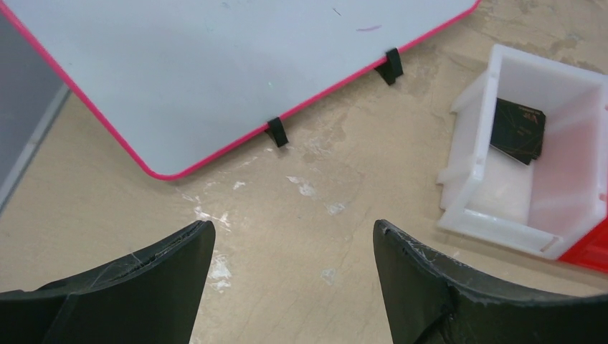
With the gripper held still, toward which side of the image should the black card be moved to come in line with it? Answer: left
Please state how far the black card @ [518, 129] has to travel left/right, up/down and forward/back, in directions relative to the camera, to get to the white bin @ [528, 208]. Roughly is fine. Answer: right by 1 cm, down by 9 cm, back by 1 cm
